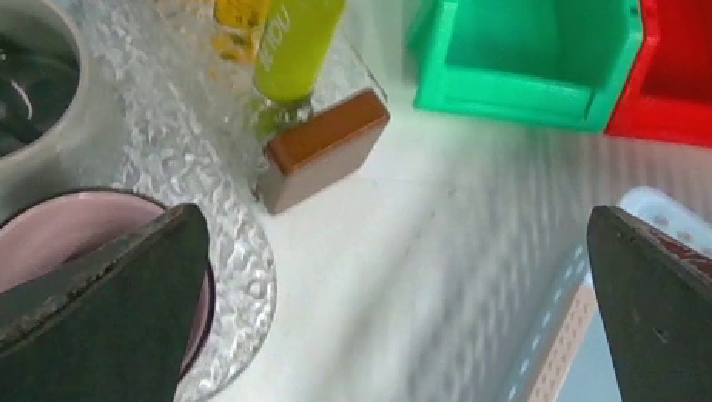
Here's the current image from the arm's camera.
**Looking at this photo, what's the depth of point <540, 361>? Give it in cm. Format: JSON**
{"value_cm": 29.5}

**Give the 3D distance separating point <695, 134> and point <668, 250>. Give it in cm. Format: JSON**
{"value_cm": 33.8}

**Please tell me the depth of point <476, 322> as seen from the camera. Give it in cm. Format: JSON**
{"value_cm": 37.5}

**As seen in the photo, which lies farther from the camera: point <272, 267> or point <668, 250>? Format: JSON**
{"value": "point <272, 267>"}

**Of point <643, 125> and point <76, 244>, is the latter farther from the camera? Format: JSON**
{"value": false}

